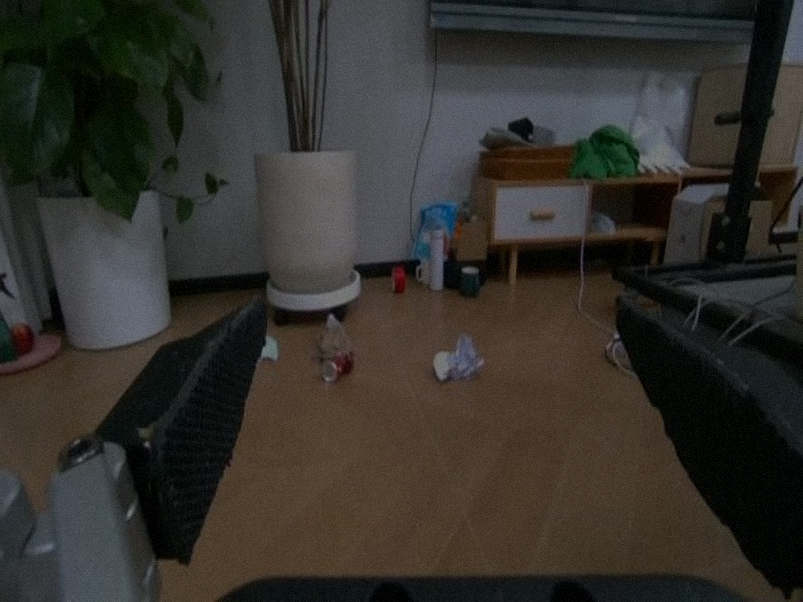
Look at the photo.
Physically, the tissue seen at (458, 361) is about 0.15m in length.
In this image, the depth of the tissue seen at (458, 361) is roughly 1.28m.
